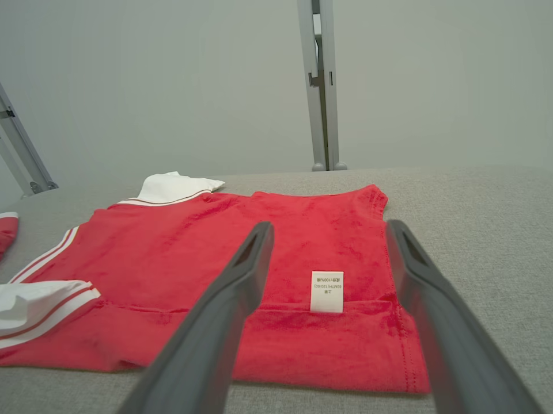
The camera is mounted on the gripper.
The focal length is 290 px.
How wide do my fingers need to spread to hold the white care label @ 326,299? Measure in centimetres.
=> I'd put it at 2.5 cm.
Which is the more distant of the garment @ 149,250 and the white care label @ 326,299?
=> The garment is more distant.
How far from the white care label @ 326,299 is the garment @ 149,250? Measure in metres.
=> I get 0.222 m.
